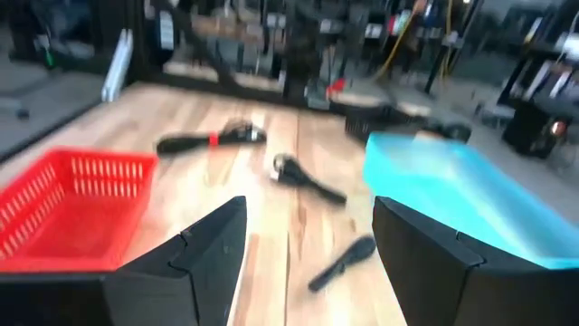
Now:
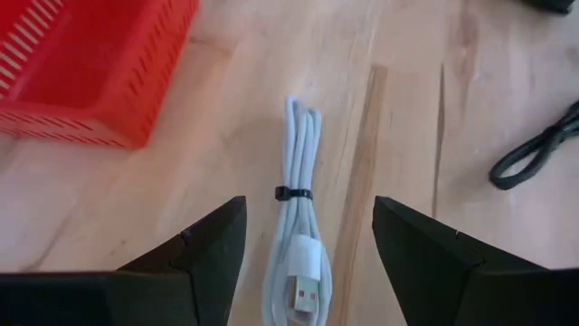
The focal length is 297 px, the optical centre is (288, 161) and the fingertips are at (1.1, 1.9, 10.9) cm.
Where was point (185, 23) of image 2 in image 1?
[139, 218]
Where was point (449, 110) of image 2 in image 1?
[292, 256]
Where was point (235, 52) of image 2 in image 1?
[168, 233]
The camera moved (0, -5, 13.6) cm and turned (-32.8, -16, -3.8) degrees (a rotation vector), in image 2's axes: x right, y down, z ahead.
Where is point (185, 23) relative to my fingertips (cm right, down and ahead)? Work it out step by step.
In image 1: (139, 218)
Lens distortion: small
Without the rotation = (139, 218) rotated by (32.8, 16, 3.8) degrees = (230, 36)
Parallax in x = 230 - 185 = 45 px
Pixels from centre = 230 - 288 = -58 px
Depth = (focal length * move right - pixels from centre * move ahead) / parallax = (297 * 0 - (-58) * 13.6) / 45 = (0 - (-788.8)) / 45 = 788.8 / 45 = 17.5 cm
Right of the camera ≈ -6.1 cm
Down from the camera ≈ -8.3 cm
From the fingertips = (right, down, depth) - fingertips = (-6.1, -8.3, 17.5) - (1.1, 1.9, 10.9) = (-7.2, -10.2, 6.6) cm
Between the fingers? no
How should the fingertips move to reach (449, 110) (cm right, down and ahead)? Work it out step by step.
In image 1: (292, 256)
Lens distortion: small
Without the rotation = (292, 256) rotated by (32.8, 16, 3.8) degrees = (378, 83)
Parallax in x = 378 - 449 = -71 px
Pixels from centre = 378 - 288 = 90 px
Depth = (focal length * move right - pixels from centre * move ahead) / parallax = (297 * 0 - 90 * 13.6) / (-71) = (0 - 1224) / (-71) = -1224 / (-71) = 17.2 cm
Right of the camera = (x - centre x) * depth / focal length = (449 - 288) * 17.2 / 297 = 9.3 cm
Down from the camera = (y - centre y) * depth / focal length = (110 - 161) * 17.2 / 297 = -3.0 cm
From the fingertips = (right, down, depth) - fingertips = (9.3, -3.0, 17.2) - (1.1, 1.9, 10.9) = (8.2, -4.9, 6.3) cm
Between the fingers? no
